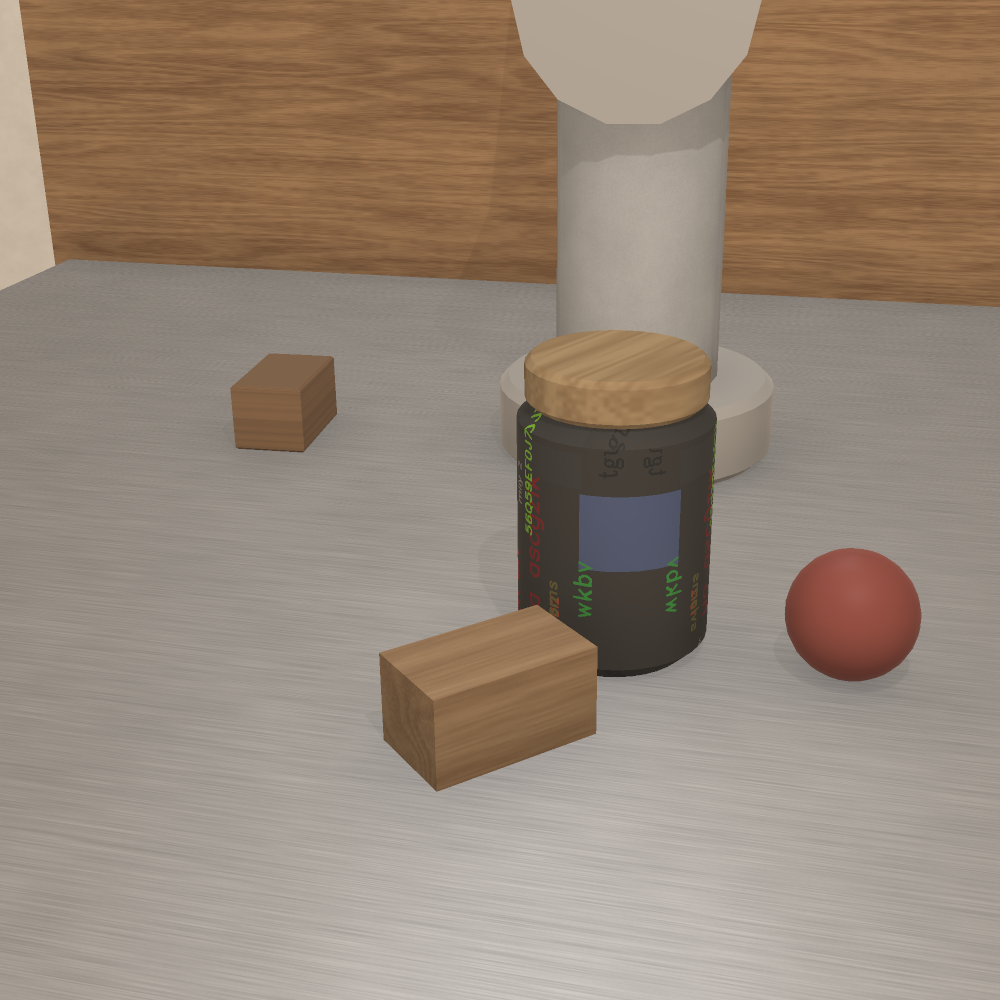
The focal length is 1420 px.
Operator: How far off is the ball at (853, 614) from the spot at (719, 103) in m? Roughly is fine.
Robot: 0.24 m
Operator: Give the depth of the ball at (853, 614) relative to the camera. Measure in m. Roughly is fine.
Robot: 0.44 m
Operator: What's farther from the viewpoint: the block at (488, 695) or the spot at (200, 493)?
Robot: the spot at (200, 493)
